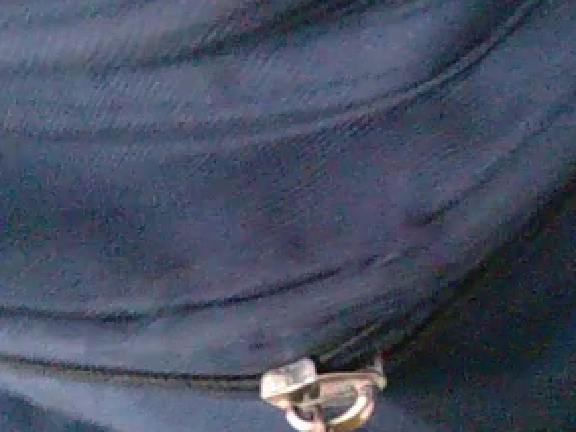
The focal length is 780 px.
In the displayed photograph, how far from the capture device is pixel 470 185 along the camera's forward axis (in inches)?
4.60

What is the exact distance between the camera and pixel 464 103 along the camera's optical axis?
0.117 metres

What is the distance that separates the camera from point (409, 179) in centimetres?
11.9

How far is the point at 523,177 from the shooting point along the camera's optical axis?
0.115m

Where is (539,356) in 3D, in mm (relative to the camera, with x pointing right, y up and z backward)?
(42, -24, -129)

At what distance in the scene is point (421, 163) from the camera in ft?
0.389

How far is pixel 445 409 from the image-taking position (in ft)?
0.421

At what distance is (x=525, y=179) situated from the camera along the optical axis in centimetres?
11.6

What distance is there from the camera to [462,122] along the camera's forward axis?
0.117 metres

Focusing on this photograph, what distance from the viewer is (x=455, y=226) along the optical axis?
0.384 feet
